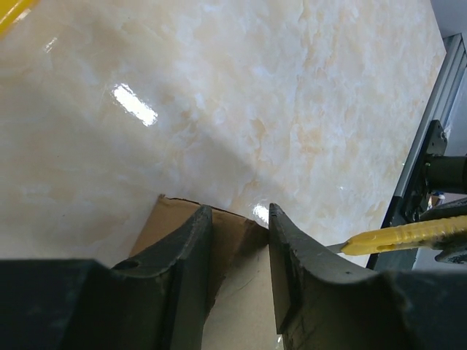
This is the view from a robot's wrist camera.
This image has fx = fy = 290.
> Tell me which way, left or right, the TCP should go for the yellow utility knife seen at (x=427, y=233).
right
